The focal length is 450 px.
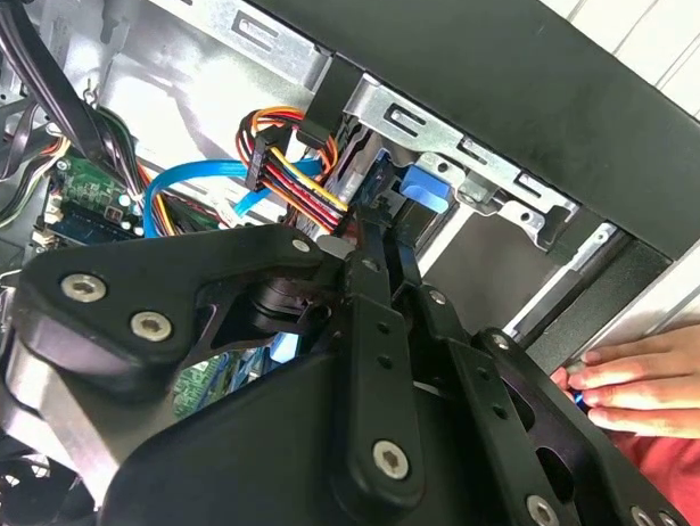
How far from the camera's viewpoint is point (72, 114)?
0.567 feet

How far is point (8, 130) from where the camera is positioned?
0.724 ft

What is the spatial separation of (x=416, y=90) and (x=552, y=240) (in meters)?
0.073

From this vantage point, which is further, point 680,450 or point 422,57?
point 680,450

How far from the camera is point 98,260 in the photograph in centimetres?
7.5

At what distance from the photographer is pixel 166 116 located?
0.962 ft

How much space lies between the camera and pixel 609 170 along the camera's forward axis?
135 millimetres

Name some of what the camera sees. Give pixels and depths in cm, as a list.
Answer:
- blue carrier [421,197]: 15.3 cm

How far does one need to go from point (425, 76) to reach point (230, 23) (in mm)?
53

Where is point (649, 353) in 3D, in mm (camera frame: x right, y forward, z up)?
(248, 372, -75)

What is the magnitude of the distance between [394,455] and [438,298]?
2.86 inches

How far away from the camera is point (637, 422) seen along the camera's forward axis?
0.351 metres

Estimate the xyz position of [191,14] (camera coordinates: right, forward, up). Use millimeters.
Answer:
(-41, 115, 64)

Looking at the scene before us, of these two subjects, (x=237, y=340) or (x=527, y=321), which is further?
(x=527, y=321)

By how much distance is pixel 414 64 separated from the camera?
0.119 m

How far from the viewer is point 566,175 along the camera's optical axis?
13.5 centimetres

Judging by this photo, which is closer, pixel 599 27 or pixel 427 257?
pixel 427 257

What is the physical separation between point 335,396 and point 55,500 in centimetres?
36.4
